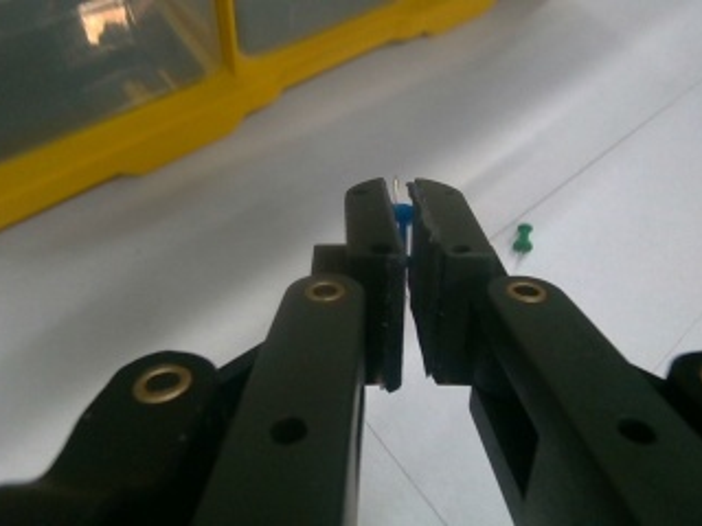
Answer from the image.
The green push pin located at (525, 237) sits two hundred twenty-eight millimetres from the camera.
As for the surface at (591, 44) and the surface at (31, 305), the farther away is the surface at (591, 44).
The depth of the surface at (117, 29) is one hundred seventy-six millimetres.
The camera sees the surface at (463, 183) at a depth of two hundred forty-three millimetres.
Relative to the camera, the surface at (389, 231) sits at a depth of ninety-six millimetres.
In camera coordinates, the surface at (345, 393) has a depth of fifty-nine millimetres.
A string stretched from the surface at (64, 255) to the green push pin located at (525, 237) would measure two hundred five millimetres.
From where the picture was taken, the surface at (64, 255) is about one hundred ninety-nine millimetres away.
